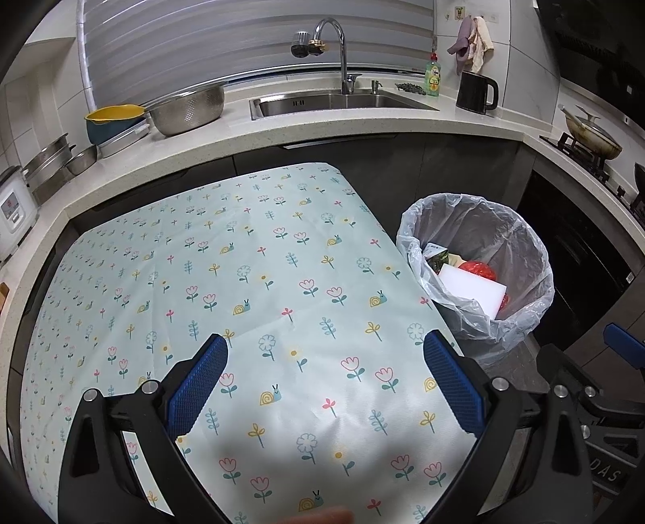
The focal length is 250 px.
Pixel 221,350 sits 0.106 m from the camera.
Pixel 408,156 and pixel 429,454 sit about 0.670 m from each other.
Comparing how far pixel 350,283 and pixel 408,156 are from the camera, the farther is pixel 408,156.
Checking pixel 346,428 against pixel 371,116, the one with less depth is pixel 346,428.
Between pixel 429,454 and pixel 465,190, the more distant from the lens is pixel 465,190.
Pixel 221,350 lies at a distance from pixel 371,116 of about 0.583 m.
